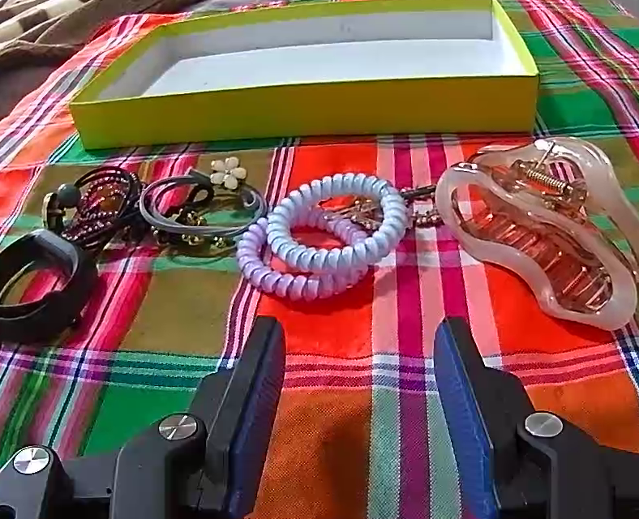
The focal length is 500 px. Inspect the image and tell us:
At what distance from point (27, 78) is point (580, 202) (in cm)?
61.4

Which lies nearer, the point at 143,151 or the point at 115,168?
the point at 115,168

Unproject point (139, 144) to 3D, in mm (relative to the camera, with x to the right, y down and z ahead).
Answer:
(-110, -67, 284)

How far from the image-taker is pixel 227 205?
0.23 meters

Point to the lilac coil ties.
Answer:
(319,234)

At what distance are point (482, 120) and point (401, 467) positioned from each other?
0.18m

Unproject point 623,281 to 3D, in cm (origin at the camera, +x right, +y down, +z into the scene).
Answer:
(9.4, 0.9, 13.5)

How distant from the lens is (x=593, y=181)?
5.81 inches

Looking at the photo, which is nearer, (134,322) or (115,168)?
(134,322)

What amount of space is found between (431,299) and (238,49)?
29.1 cm

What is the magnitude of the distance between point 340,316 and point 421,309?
0.092ft

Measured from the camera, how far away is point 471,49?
0.33 m

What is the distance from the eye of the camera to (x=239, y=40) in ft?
1.21

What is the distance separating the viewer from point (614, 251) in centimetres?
13.6

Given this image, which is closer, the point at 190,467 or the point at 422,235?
the point at 190,467

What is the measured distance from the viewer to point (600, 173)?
148mm

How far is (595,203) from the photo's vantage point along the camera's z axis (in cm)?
15.1

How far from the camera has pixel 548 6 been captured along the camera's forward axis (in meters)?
0.39
